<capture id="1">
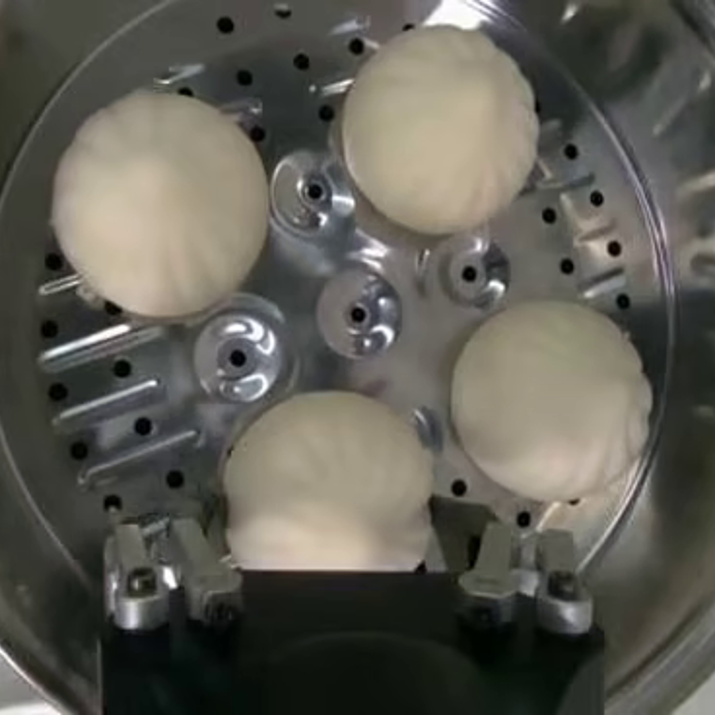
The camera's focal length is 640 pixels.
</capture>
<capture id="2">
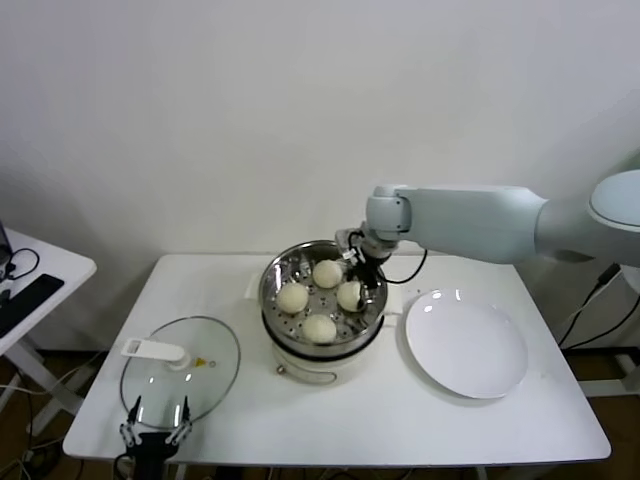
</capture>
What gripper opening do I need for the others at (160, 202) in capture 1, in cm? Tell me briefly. About 7.1 cm, judging by the image.
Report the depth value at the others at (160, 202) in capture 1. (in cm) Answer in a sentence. The camera is 20.2 cm from the others at (160, 202) in capture 1.
